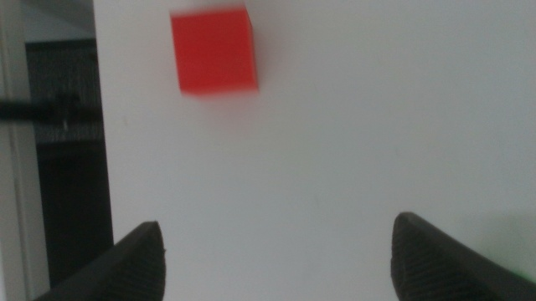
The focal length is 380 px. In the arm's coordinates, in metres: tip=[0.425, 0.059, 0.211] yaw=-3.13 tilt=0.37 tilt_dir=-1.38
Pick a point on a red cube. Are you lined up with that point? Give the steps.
Red cube: at (213, 33)
Spot straight below the gripper: (292, 183)
Gap right in the image ≈ -0.046 m
Gap up in the image ≈ 0.105 m
Image right, in the arm's axes = (cos(yaw), sin(yaw)) = (cos(-3.13), sin(-3.13)) = (-1.000, -0.012)
Image up, in the arm's axes = (-sin(yaw), cos(yaw)) = (0.012, -1.000)
Move = gap right · image right + gap up · image up = -0.046 · (-1.000, -0.012) + 0.105 · (0.012, -1.000) = (0.047, -0.104) m
Goal = tip + move = (0.425, 0.059) + (0.047, -0.104) = (0.472, -0.045) m
Distance to move = √(0.047² + (-0.104)²) = 0.114 m
Lined up (within 0.02 m)? 0.114 ≥ 0.02, so no
